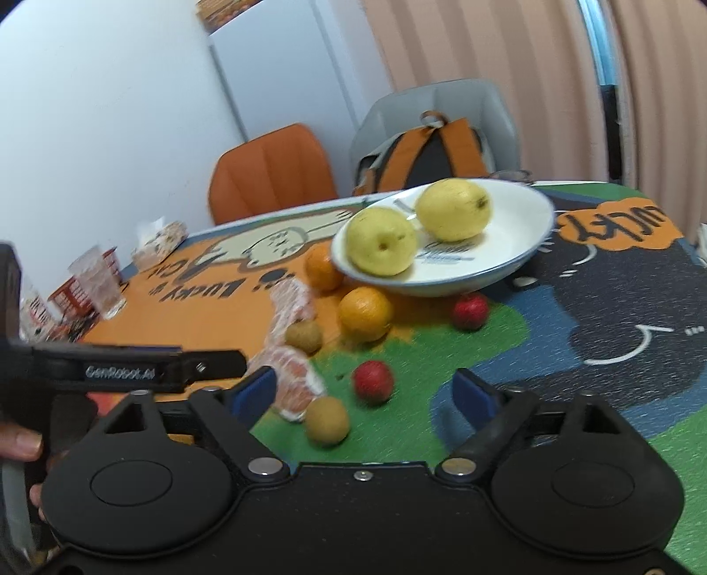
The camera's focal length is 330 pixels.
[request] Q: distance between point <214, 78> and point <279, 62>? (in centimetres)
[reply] approx. 31.9 centimetres
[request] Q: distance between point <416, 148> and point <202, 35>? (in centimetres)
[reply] approx. 110.1 centimetres
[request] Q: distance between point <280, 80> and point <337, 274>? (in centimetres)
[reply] approx. 107.8 centimetres
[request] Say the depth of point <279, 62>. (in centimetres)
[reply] approx. 96.5 centimetres
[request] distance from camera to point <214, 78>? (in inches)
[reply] approx. 41.1 inches
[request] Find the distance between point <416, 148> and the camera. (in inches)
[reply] approx. 28.4 inches
